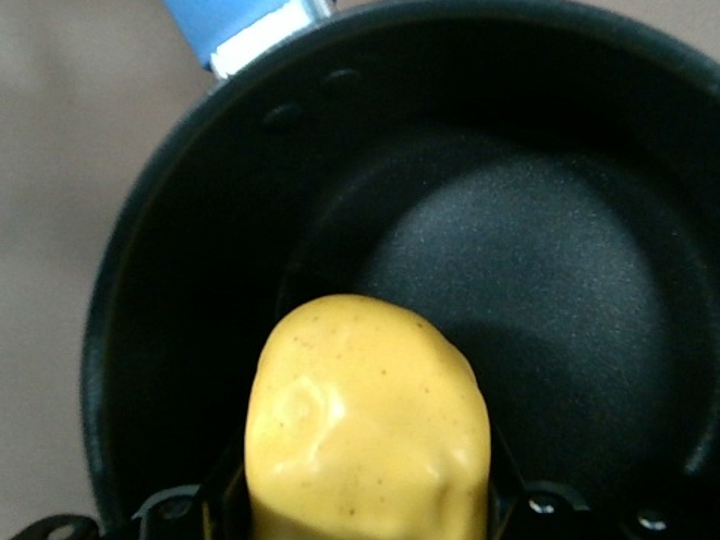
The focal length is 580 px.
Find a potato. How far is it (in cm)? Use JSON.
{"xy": [368, 428], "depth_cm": 12.3}
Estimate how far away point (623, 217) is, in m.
0.183
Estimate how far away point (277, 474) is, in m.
0.121
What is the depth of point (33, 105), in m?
0.255
